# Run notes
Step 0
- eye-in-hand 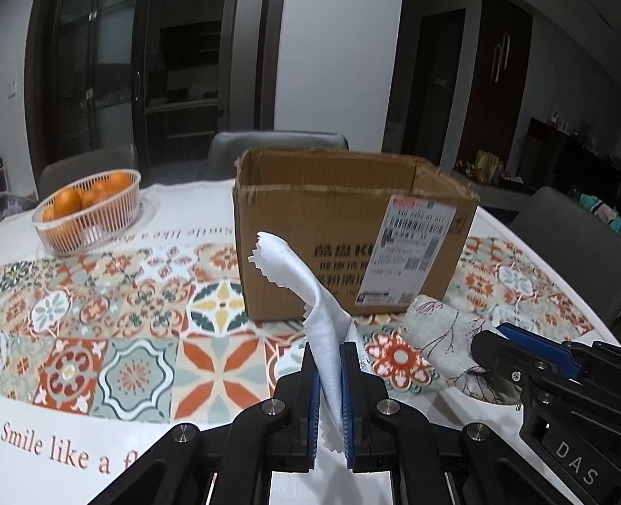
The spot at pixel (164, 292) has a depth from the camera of 33 cm.
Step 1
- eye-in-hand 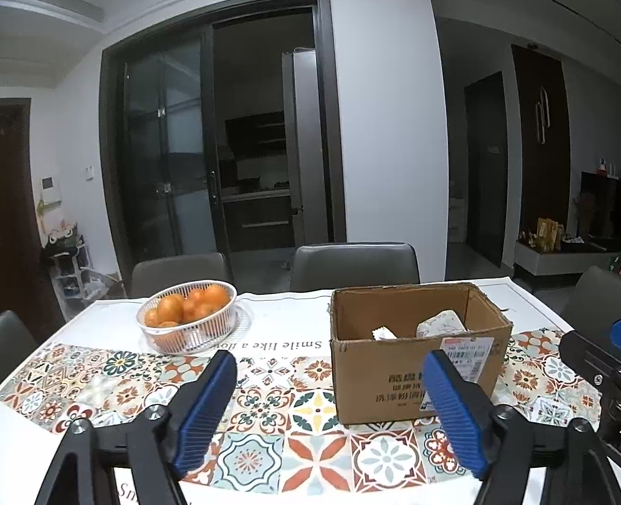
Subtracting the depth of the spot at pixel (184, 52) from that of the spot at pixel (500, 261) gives 117 cm.
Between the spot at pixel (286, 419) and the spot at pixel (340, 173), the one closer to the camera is the spot at pixel (286, 419).
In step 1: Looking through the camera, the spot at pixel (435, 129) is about 136 cm away.
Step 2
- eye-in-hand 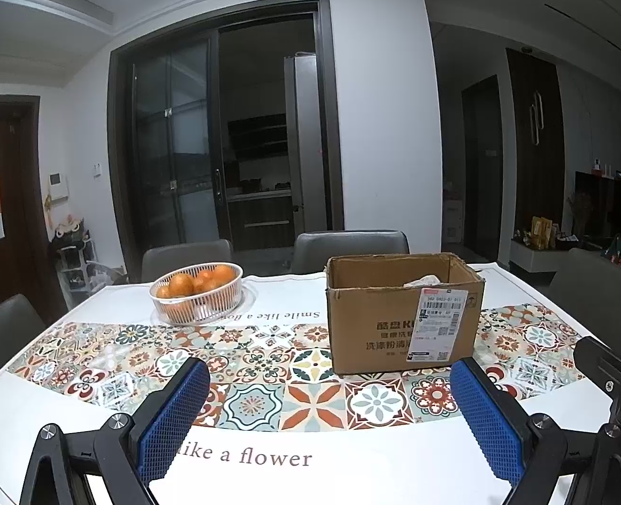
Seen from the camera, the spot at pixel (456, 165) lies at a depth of 336 cm.
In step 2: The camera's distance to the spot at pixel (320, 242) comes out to 92 cm.
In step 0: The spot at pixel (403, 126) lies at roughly 333 cm from the camera.
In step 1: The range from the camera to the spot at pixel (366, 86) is 133 cm.
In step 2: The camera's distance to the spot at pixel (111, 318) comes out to 67 cm.
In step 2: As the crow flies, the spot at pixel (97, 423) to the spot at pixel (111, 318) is 43 cm.
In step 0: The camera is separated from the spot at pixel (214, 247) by 42 cm.
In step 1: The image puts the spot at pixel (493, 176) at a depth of 262 cm.
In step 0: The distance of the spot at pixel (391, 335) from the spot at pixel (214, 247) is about 28 cm.
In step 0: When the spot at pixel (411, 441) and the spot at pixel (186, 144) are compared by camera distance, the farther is the spot at pixel (186, 144).
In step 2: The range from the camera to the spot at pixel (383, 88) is 140 cm.
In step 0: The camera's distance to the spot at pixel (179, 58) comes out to 268 cm.
